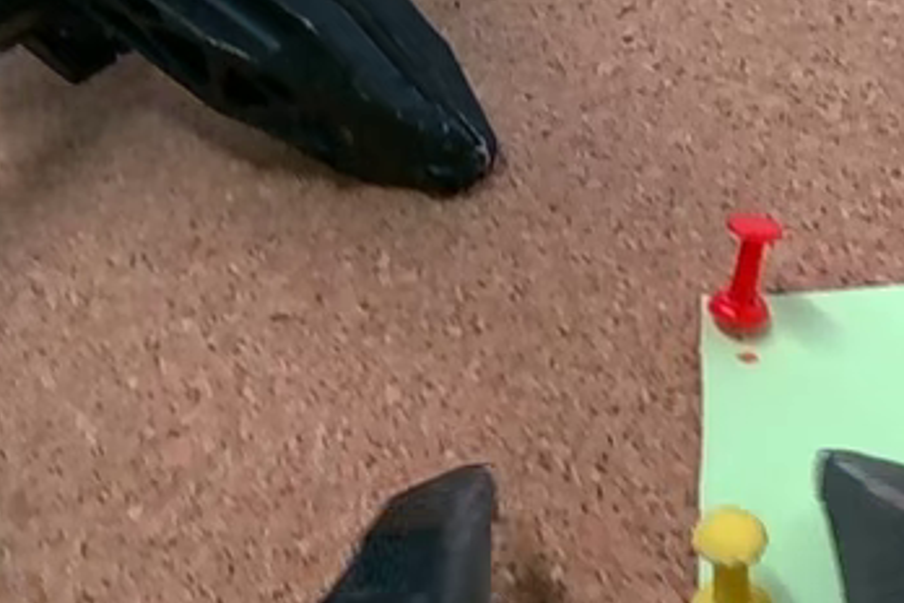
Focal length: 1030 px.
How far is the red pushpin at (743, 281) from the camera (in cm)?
12.7
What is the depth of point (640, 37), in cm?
17.6
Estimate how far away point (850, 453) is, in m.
0.10
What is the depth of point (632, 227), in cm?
14.4
